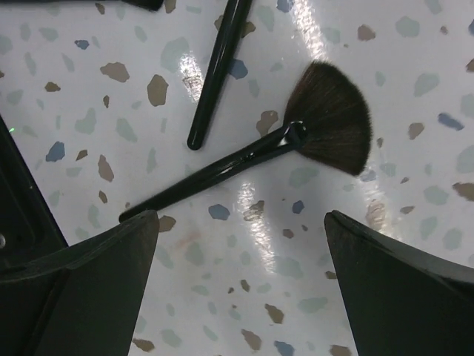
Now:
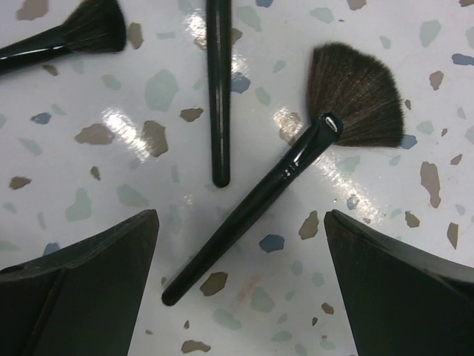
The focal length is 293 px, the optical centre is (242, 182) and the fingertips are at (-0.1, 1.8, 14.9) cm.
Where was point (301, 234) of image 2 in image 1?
[244, 215]
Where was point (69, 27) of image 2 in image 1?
out of view
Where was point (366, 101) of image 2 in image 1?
[338, 124]
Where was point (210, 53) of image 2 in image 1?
[219, 36]
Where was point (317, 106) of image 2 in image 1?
[292, 112]
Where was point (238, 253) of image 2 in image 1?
[190, 208]
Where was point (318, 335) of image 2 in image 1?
[229, 302]
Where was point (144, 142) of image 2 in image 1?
[149, 91]
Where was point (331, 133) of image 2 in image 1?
[297, 140]
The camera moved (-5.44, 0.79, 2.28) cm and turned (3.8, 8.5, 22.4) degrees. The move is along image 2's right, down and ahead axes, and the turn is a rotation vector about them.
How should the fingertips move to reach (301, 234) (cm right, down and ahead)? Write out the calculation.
In image 1: (244, 215)
Lens distortion: small
Without the rotation = (244, 215) rotated by (-3.8, -8.5, -22.4) degrees = (218, 240)
Disparity in x = 218 − 301 = -83 px
Pixels from centre = 218 − 242 = -24 px
Depth = (focal length × move right − pixels from centre × move ahead) / disparity = (293 × (-5.44) − (-24) × 2.28) / (-83) = (-1593.92 − (-54.72)) / (-83) = -1539.2 / (-83) = 18.5 cm
Right of the camera = (x − centre x) × depth / focal length = (301 − 242) × 18.5 / 293 = 3.7 cm
Down from the camera = (y − centre y) × depth / focal length = (234 − 182) × 18.5 / 293 = 3.3 cm
Offset = (right, down, depth) − fingertips = (3.7, 3.3, 18.5) − (-0.1, 1.8, 14.9) = (3.8, 1.5, 3.6) cm
Between the fingers? no
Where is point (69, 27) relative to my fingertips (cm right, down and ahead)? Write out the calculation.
In image 1: out of view, so can't triangulate
Depth ≈ 15.1 cm
Right of the camera ≈ -9.1 cm
Down from the camera ≈ -8.1 cm
Offset = (right, down, depth) − fingertips = (-9.1, -8.1, 15.1) − (-0.1, 1.8, 14.9) = (-9.0, -9.9, 0.2) cm
Between the fingers? no
